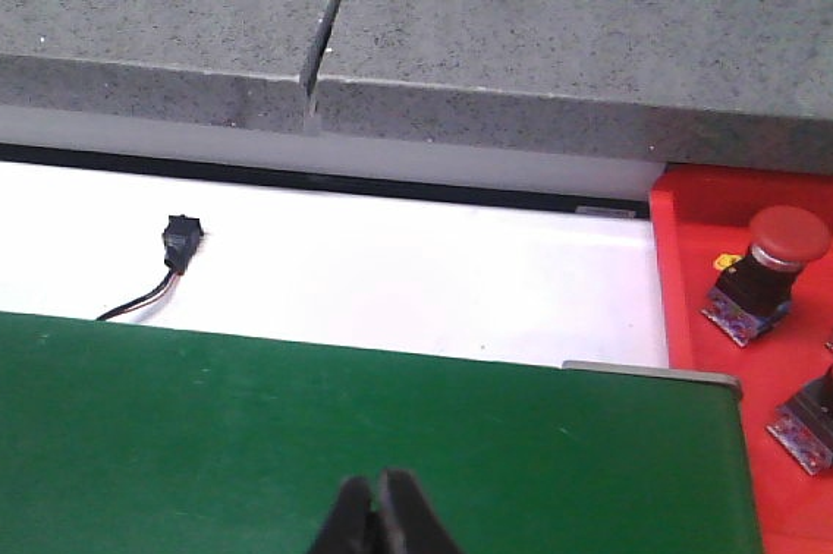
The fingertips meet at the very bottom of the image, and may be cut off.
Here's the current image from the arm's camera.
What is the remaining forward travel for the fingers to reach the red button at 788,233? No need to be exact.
Roughly 0.26 metres ahead of the tips.
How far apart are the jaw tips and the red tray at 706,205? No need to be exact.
Around 0.41 metres, I'd say.
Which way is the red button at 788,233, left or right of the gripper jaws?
My answer: right.
